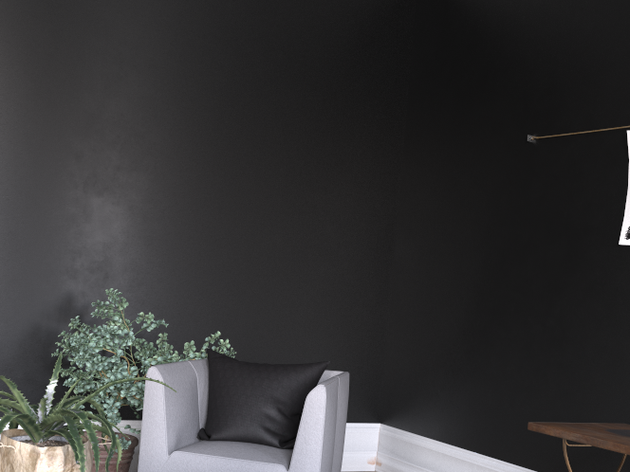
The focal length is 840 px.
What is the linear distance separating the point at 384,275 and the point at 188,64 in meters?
1.94

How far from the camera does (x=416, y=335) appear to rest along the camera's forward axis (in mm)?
5572

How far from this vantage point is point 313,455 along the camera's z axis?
11.0 feet

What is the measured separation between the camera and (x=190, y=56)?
5.27 meters

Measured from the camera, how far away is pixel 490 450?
189 inches

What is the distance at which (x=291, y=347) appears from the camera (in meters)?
5.53

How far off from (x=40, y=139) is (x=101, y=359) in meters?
1.49

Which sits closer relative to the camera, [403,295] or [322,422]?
[322,422]

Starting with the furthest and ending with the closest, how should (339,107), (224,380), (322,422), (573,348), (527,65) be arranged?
1. (339,107)
2. (527,65)
3. (573,348)
4. (224,380)
5. (322,422)

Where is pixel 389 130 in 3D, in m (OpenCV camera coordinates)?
(0.52, -0.73, 5.94)

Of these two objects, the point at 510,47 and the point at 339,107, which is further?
the point at 339,107

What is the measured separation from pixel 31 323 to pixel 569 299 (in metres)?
2.98

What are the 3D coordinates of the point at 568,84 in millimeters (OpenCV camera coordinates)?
(1363, -809, 4614)

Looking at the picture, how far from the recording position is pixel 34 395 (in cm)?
475

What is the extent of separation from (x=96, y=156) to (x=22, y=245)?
2.22 ft

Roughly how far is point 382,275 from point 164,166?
1711 mm

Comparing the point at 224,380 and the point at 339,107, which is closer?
the point at 224,380

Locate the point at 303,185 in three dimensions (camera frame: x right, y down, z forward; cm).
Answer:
(-8, -33, 561)

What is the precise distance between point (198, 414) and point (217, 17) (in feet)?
8.73

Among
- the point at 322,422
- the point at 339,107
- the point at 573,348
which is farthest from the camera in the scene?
the point at 339,107

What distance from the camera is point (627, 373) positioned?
4008mm

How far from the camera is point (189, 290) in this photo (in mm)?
5208

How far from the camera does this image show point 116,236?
5.01 m
